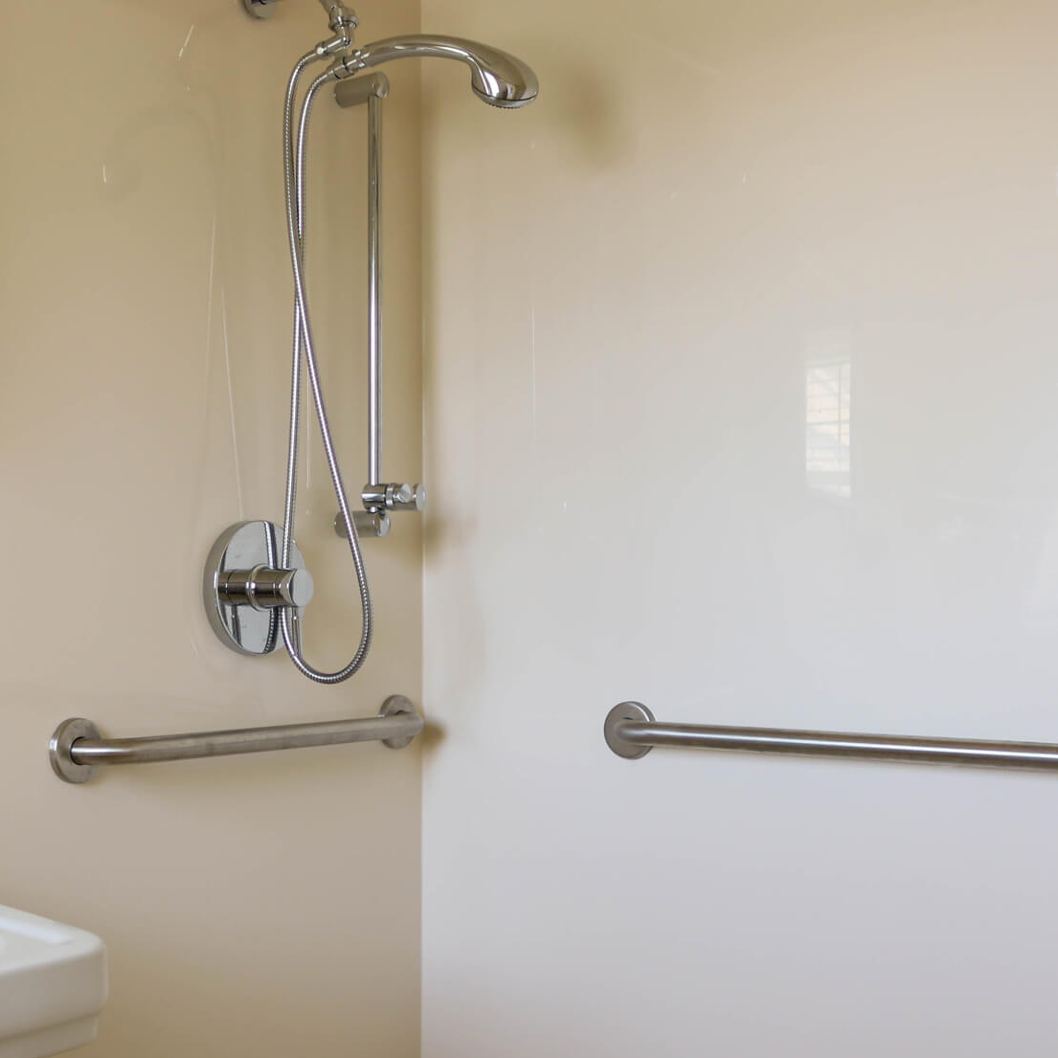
Camera-to-surface at 857,567 range in meters?
2.37 meters.
Which has the larger depth value, the surface at 532,299 or the stainless steel grab bar near 866,747?
The surface at 532,299.
Give the depth of the flexible supply hose relative to the camera. Answer in meters.
2.47 meters.
